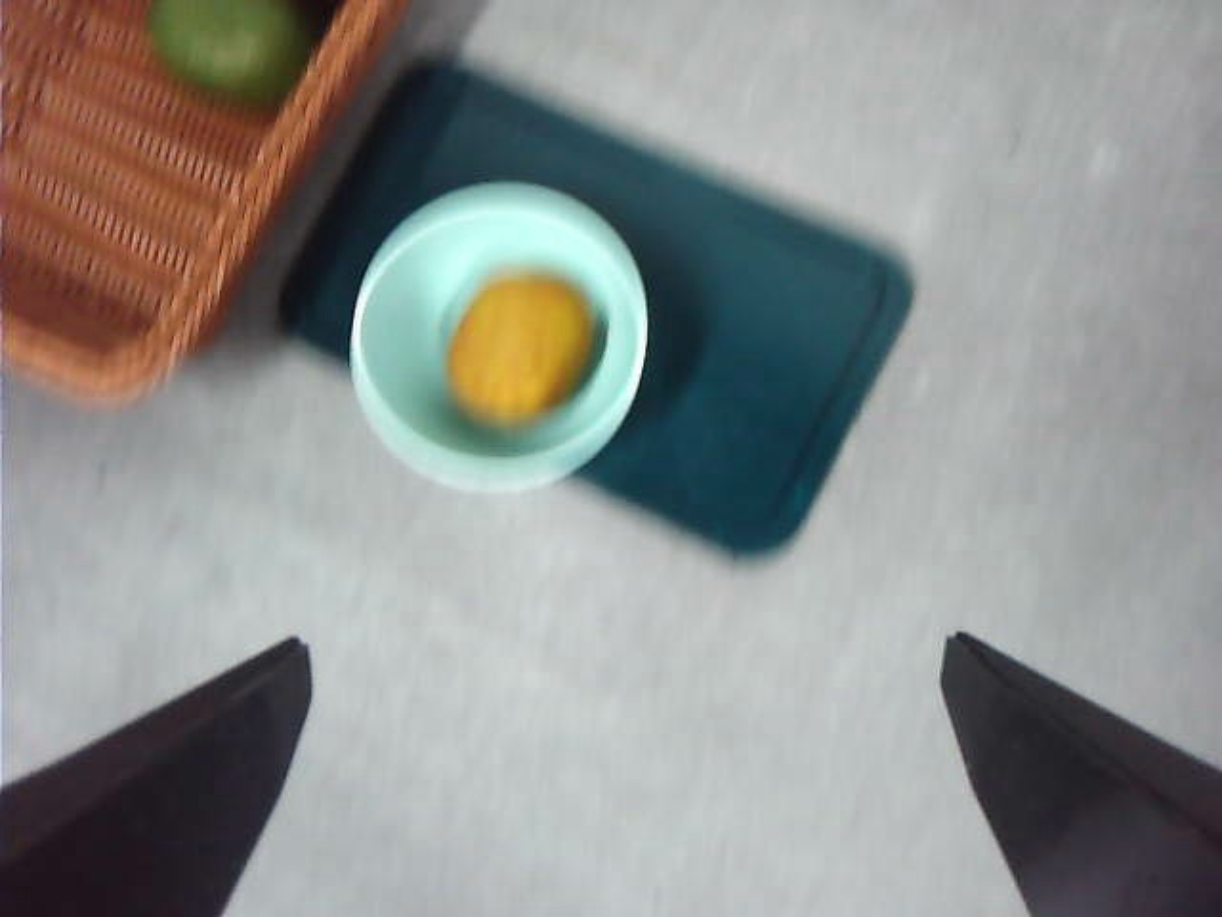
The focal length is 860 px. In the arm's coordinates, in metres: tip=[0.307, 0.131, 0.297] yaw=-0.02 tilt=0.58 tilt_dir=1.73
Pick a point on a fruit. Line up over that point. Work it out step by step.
Fruit: at (239, 48)
Where the gripper would land: (688, 638)
Error right in the image ≈ -0.190 m
Error up in the image ≈ 0.245 m
Image right, in the arm's axes = (cos(yaw), sin(yaw)) = (cos(-0.02), sin(-0.02)) = (1.000, -0.020)
Image up, in the arm's axes = (-sin(yaw), cos(yaw)) = (0.020, 1.000)
Move = error right × image right + error up × image up = -0.190 × (1.000, -0.020) + 0.245 × (0.020, 1.000) = (-0.185, 0.249) m
Goal = tip + move = (0.307, 0.131) + (-0.185, 0.249) = (0.122, 0.380) m
Distance to move = √((-0.185)² + 0.249²) = 0.310 m
Lined up already (within 0.02 m)? 0.310 ≥ 0.02, so no
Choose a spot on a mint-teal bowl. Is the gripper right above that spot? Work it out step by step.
Mint-teal bowl: at (478, 234)
Where the gripper would land: (688, 638)
Error right in the image ≈ -0.087 m
Error up in the image ≈ 0.166 m
Image right, in the arm's axes = (cos(yaw), sin(yaw)) = (cos(-0.02), sin(-0.02)) = (1.000, -0.020)
Image up, in the arm's axes = (-sin(yaw), cos(yaw)) = (0.020, 1.000)
Move = error right × image right + error up × image up = -0.087 × (1.000, -0.020) + 0.166 × (0.020, 1.000) = (-0.084, 0.168) m
Goal = tip + move = (0.307, 0.131) + (-0.084, 0.168) = (0.223, 0.299) m
Distance to move = √((-0.084)² + 0.168²) = 0.188 m
Lined up (within 0.02 m)? 0.188 ≥ 0.02, so no
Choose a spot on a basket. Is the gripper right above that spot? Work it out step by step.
Basket: at (146, 186)
Where the gripper would land: (688, 638)
Error right in the image ≈ -0.258 m
Error up in the image ≈ 0.209 m
Image right, in the arm's axes = (cos(yaw), sin(yaw)) = (cos(-0.02), sin(-0.02)) = (1.000, -0.020)
Image up, in the arm's axes = (-sin(yaw), cos(yaw)) = (0.020, 1.000)
Move = error right × image right + error up × image up = -0.258 × (1.000, -0.020) + 0.209 × (0.020, 1.000) = (-0.254, 0.214) m
Goal = tip + move = (0.307, 0.131) + (-0.254, 0.214) = (0.053, 0.345) m
Distance to move = √((-0.254)² + 0.214²) = 0.332 m
Lined up (within 0.02 m)? 0.332 ≥ 0.02, so no
